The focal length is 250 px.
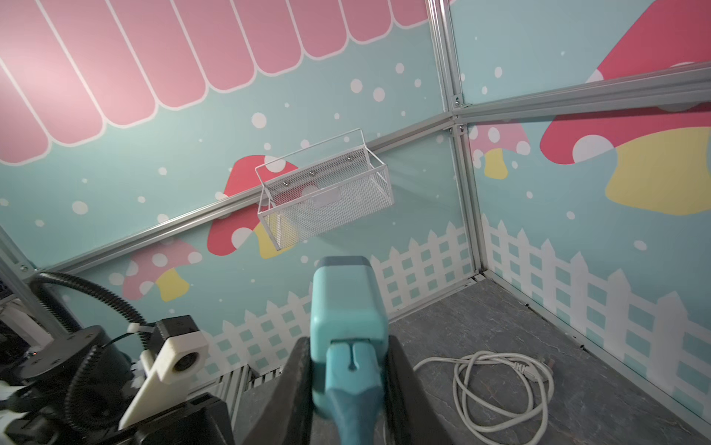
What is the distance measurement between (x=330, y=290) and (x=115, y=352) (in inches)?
12.32

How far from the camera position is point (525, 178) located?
19.97 inches

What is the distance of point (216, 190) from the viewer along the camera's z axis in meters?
0.57

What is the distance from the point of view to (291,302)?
67.9cm

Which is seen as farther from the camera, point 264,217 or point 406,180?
point 406,180

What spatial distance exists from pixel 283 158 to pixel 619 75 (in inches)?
22.15

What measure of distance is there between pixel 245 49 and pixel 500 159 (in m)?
0.59

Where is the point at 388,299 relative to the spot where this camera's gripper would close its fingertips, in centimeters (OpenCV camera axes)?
(11.8, 19.0, 64.6)

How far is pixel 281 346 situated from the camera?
0.71m

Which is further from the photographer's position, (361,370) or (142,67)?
(142,67)

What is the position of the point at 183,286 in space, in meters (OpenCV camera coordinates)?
(-0.405, 0.169, 0.609)

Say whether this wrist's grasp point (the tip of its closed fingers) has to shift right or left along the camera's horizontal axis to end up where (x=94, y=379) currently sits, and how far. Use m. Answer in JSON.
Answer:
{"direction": "left", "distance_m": 0.241}

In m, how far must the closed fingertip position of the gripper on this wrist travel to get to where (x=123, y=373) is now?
0.31

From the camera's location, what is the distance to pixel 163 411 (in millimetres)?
237

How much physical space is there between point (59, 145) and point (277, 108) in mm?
432

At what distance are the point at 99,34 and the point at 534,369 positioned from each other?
3.159 feet

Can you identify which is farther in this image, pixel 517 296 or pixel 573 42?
pixel 517 296

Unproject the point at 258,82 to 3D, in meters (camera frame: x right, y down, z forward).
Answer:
(-0.194, -0.260, 0.533)

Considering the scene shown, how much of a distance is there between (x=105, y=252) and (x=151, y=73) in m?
0.37

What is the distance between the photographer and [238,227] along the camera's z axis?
598 mm

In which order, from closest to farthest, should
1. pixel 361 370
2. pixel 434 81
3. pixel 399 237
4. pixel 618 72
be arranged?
pixel 361 370 → pixel 618 72 → pixel 434 81 → pixel 399 237

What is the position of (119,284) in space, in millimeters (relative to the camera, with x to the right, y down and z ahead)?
(-536, 158, 579)

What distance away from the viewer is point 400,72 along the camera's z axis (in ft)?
1.91

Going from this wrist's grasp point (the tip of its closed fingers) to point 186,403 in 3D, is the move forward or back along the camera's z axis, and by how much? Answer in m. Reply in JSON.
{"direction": "forward", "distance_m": 0.156}

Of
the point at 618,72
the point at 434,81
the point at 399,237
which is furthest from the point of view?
the point at 399,237

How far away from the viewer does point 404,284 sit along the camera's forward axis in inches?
29.01

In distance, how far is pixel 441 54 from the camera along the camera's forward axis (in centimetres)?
57.3
